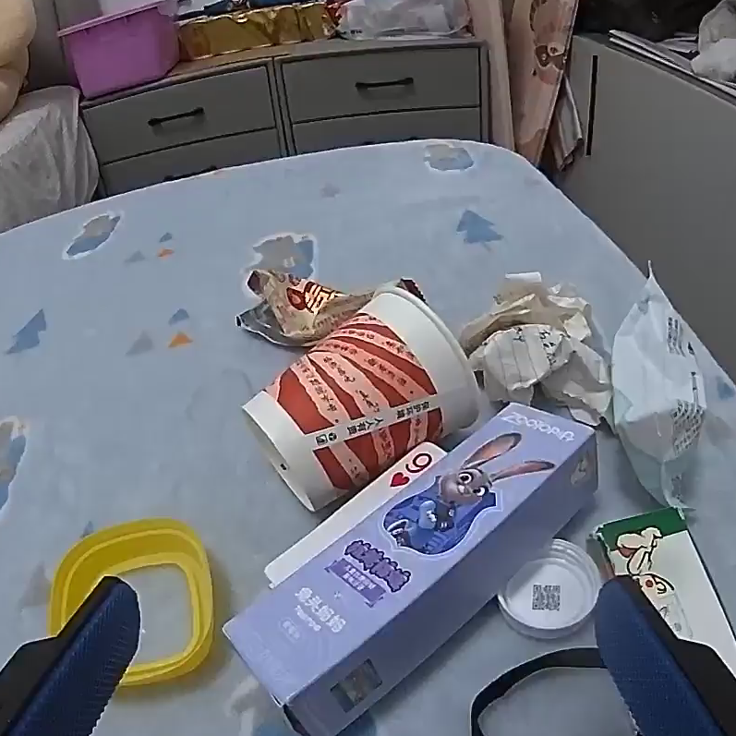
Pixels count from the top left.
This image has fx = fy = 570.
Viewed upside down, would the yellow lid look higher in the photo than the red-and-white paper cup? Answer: Yes.
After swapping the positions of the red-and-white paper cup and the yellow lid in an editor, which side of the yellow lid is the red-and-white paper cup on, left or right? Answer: Left.
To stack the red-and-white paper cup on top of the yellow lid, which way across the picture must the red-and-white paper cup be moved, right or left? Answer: Left.
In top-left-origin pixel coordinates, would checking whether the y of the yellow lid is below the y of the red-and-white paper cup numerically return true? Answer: No.
